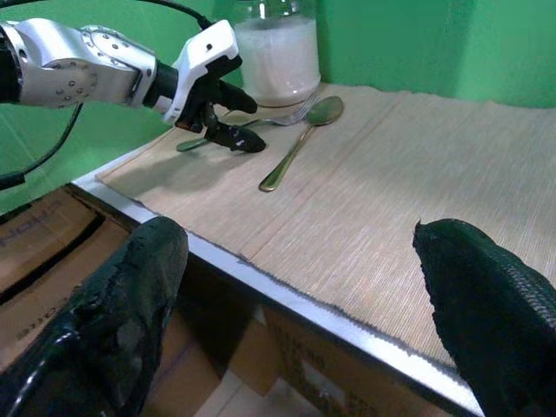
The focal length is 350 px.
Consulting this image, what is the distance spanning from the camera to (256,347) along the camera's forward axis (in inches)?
36.19

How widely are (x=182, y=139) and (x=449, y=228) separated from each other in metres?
0.436

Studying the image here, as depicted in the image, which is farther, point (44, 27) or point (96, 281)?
point (44, 27)

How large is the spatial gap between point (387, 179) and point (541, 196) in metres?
0.123

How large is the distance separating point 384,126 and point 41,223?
0.664 m

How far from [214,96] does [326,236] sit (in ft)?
0.624

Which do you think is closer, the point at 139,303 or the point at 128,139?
the point at 139,303

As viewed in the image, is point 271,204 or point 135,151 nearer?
point 271,204

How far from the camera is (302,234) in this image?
0.992ft

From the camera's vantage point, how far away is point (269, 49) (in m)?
0.444

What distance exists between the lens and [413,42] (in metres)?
0.421

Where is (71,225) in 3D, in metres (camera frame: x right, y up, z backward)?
(-0.392, -0.035, -0.667)

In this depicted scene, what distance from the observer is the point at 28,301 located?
1.801 feet

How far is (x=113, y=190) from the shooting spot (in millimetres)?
412

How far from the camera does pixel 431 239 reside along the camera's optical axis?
92 millimetres

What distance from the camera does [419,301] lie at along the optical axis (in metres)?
0.237

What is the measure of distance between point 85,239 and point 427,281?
664 mm

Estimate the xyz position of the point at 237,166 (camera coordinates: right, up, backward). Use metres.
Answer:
(-0.045, 0.046, -0.401)

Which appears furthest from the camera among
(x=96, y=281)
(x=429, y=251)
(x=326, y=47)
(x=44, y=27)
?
(x=326, y=47)

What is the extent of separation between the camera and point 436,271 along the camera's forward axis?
0.294 ft

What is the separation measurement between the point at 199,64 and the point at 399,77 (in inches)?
10.61

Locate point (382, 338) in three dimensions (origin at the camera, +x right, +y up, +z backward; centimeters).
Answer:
(6.8, -8.4, -22.5)

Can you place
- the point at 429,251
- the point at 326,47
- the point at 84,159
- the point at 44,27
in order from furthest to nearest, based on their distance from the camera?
1. the point at 326,47
2. the point at 84,159
3. the point at 44,27
4. the point at 429,251
